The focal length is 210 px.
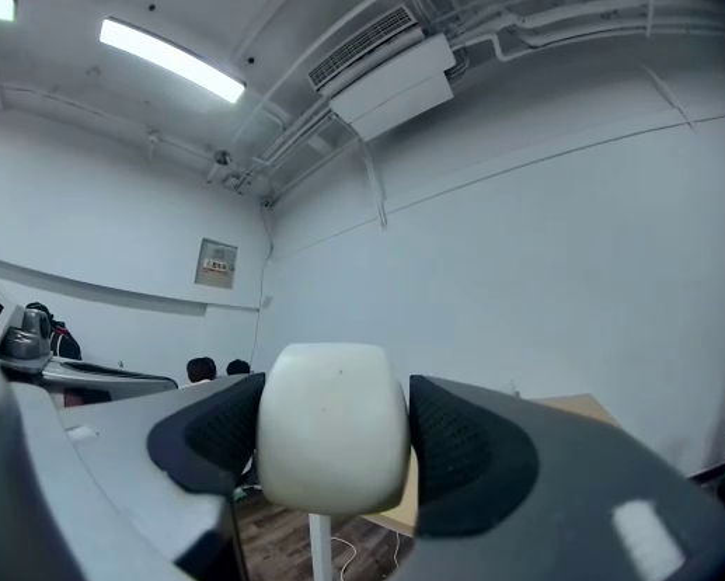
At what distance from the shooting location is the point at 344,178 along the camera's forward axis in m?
1.95

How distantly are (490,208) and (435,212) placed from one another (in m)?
0.36

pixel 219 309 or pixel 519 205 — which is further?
pixel 219 309

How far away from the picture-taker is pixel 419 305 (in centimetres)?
138.5

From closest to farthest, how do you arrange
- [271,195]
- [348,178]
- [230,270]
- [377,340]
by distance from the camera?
[377,340]
[348,178]
[230,270]
[271,195]

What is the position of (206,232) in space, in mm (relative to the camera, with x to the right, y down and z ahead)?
(-1722, -635, 1954)

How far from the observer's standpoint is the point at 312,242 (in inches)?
82.57

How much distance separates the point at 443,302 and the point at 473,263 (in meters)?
0.30

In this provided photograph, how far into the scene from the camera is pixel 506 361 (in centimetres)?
104.5

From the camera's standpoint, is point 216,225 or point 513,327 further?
point 216,225

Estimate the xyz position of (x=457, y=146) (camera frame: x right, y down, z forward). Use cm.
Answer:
(72.7, -103.8, 132.8)

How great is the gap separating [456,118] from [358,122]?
2.585ft

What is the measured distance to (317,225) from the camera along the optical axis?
82.08 inches

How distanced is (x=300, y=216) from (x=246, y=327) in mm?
1446

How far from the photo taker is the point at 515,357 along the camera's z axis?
102.3cm

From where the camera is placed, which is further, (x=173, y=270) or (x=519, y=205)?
(x=173, y=270)

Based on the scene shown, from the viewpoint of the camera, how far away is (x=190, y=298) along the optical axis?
1772 mm

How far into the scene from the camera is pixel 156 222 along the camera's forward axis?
1.51 metres

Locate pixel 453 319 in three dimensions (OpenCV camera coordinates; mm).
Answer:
(549, 175, 1251)

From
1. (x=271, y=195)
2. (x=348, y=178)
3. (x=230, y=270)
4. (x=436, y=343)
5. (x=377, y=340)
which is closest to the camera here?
(x=436, y=343)

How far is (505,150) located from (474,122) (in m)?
0.37

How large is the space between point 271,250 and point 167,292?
133.5cm

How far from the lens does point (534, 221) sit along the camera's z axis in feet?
3.36
